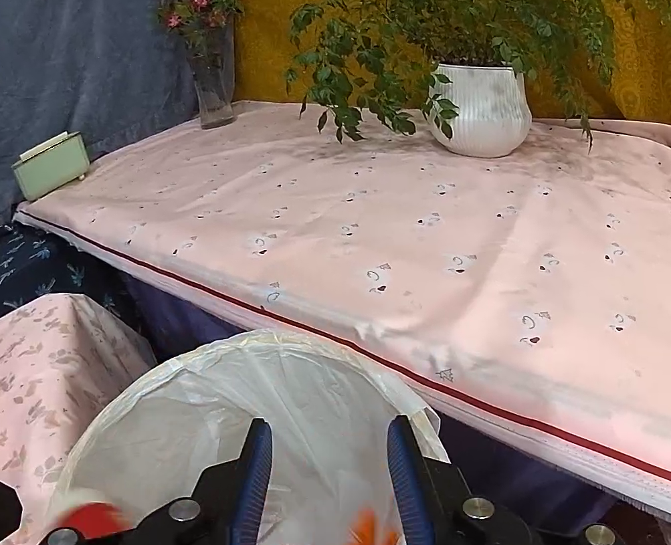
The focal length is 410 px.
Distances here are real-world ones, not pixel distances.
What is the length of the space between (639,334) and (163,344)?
2.868 feet

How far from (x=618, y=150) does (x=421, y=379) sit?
0.60m

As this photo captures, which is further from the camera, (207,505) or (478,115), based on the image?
(478,115)

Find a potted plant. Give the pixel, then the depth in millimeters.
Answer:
(480,107), 509 millimeters

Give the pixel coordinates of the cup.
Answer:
[92, 519]

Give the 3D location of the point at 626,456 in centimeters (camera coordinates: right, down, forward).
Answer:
(16.0, 9.3, 16.8)

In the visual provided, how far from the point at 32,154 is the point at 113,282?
1.257 ft

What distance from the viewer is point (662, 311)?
25.3cm

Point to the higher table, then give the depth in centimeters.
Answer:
(460, 255), 34.1 centimeters

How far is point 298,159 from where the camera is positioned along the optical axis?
63.2 cm

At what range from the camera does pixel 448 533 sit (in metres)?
0.07

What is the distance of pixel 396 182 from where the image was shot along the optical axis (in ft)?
1.64

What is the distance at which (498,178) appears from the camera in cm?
48.7

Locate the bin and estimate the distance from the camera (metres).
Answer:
(259, 342), 0.308 metres

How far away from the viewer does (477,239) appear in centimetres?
36.1

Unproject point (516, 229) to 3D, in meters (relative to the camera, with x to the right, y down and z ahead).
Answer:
(0.174, -0.046, 0.373)

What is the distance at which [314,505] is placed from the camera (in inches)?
14.97

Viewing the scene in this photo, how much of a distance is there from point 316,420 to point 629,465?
0.793ft

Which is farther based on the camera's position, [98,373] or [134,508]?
[98,373]

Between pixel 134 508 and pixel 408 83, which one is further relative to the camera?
pixel 408 83

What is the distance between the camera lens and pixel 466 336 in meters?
0.25
